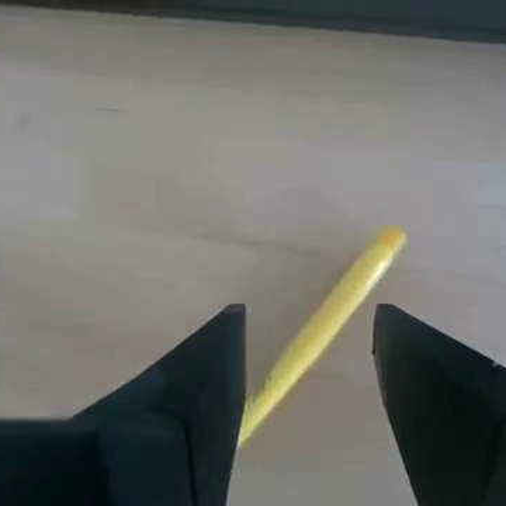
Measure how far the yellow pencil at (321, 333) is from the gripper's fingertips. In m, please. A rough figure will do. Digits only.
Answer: 0.07
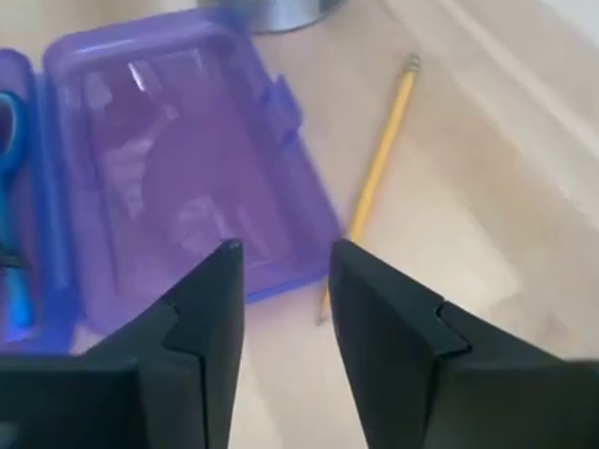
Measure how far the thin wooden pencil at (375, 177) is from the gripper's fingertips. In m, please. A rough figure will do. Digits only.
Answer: 0.17
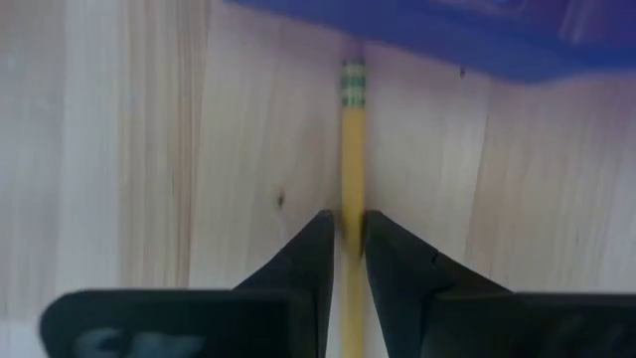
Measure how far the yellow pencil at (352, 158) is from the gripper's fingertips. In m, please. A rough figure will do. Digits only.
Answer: 0.03
